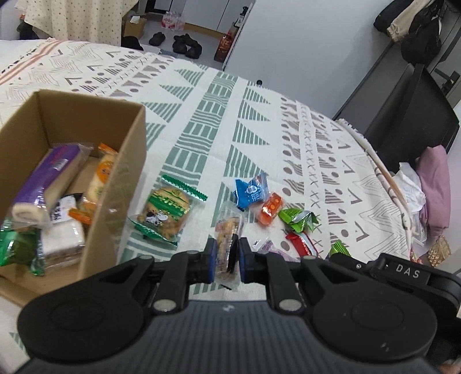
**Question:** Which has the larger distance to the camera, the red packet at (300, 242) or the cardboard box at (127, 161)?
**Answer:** red packet

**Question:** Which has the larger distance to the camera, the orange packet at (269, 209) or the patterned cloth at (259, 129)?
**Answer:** patterned cloth

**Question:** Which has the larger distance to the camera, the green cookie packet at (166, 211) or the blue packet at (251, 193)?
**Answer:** blue packet

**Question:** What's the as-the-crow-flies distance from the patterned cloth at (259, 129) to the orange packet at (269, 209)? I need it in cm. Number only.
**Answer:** 19.8

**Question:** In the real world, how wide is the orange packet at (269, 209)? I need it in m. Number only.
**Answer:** 0.024

